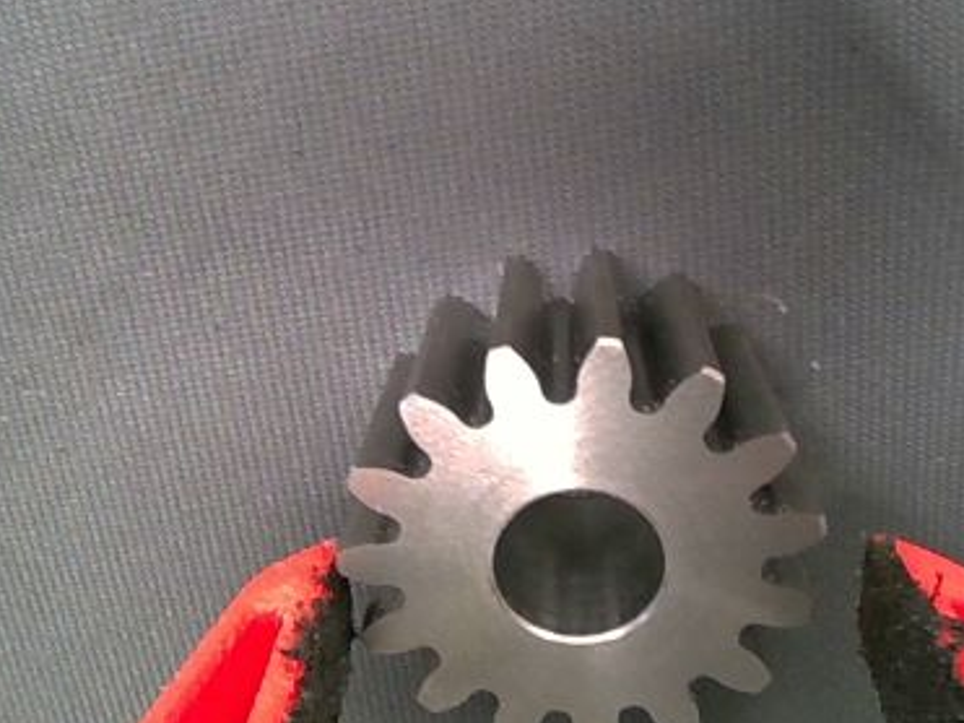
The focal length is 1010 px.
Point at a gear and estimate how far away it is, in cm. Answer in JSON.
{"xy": [578, 526], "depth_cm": 9.5}
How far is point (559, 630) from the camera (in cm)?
8.9
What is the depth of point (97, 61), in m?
0.094
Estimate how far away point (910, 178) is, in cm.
9.6
